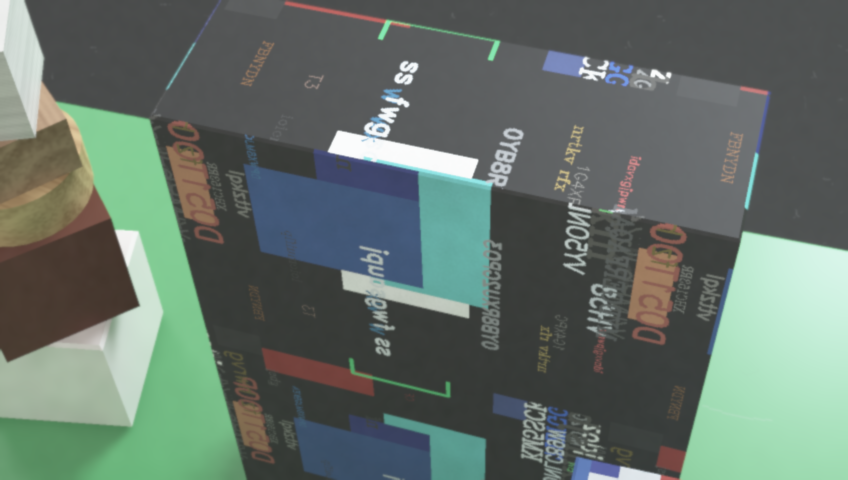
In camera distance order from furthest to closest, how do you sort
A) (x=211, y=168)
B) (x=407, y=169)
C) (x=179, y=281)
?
(x=179, y=281) > (x=211, y=168) > (x=407, y=169)

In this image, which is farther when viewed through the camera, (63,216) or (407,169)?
(63,216)

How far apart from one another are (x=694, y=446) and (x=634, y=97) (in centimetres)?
22.5

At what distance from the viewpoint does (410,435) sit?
18.28 inches

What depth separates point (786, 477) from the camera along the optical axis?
21.12 inches

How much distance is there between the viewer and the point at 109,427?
56.0 cm

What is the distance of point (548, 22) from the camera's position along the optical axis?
163.0cm

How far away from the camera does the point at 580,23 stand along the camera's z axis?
1627 mm

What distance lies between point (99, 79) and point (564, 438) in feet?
4.134

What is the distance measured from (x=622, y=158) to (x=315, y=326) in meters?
0.126

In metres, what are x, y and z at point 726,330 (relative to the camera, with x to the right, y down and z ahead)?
(0.135, 0.040, 0.583)

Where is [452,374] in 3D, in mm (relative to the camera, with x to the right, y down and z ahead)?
(9, 44, 425)

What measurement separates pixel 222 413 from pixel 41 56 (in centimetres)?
17.7

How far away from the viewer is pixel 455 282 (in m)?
0.386

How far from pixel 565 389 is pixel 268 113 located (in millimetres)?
129

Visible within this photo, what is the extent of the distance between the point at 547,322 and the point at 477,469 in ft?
0.332

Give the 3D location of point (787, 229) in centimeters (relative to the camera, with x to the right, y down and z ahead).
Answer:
(39.2, -1.1, 141.2)

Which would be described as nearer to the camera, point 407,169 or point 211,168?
point 407,169

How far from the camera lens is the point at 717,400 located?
560 mm

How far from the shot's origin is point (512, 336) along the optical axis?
0.399m

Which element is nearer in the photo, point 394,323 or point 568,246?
point 568,246

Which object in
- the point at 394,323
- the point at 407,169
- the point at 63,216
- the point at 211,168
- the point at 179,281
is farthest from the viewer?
the point at 179,281

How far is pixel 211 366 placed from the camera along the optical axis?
578mm
